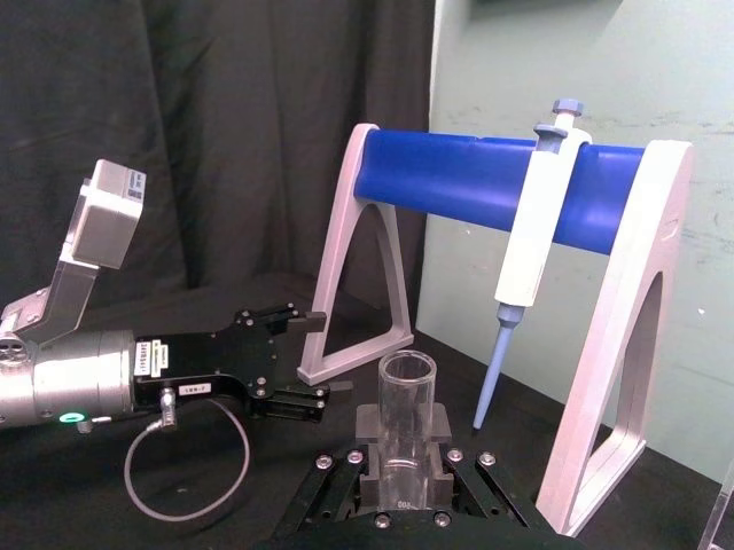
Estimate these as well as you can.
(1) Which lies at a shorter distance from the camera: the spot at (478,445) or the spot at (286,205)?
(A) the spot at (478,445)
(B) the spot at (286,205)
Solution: (A)
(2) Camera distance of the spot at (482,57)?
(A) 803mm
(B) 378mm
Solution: (A)
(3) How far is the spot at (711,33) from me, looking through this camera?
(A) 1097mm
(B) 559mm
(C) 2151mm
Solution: (B)
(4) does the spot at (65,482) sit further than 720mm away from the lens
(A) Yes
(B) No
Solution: (B)
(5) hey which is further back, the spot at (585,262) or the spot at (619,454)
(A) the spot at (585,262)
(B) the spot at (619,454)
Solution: (A)
